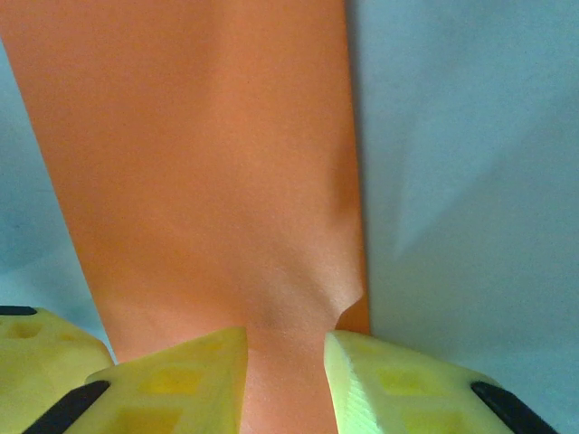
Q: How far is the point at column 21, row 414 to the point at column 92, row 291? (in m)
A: About 0.044 m.
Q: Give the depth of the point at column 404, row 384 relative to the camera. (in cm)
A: About 7.1 cm.
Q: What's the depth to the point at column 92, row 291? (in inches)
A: About 5.5 in.
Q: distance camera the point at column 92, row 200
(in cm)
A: About 11.3 cm.
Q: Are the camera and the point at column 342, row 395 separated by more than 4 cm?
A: Yep.
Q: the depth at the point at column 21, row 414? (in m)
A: About 0.112 m.
